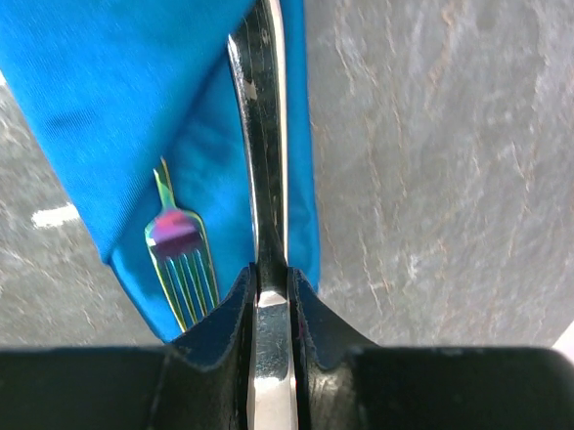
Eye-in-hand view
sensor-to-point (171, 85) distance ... 11.1 centimeters
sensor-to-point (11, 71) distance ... 10.2 centimeters
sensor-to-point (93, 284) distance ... 17.0 centimeters
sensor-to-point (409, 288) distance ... 28.0 centimeters
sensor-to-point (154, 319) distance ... 17.3 centimeters
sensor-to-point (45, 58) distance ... 10.0 centimeters
